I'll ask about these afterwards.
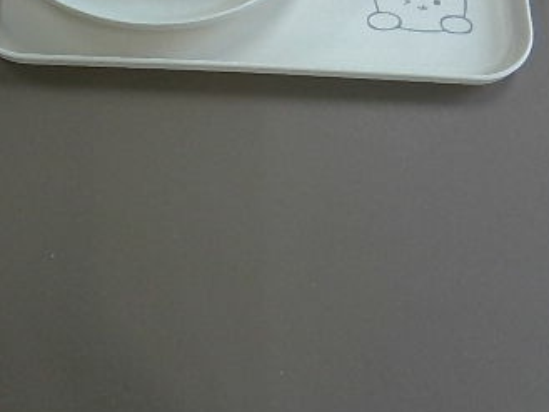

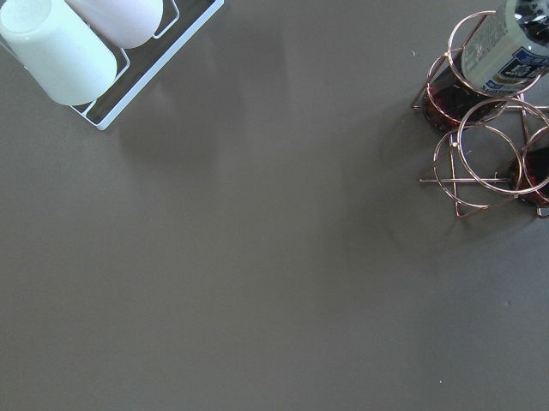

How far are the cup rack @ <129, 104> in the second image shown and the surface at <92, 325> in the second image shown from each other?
25.6 cm
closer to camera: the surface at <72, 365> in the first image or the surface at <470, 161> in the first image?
the surface at <72, 365> in the first image
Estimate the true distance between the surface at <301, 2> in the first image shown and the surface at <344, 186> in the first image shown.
11.1 cm
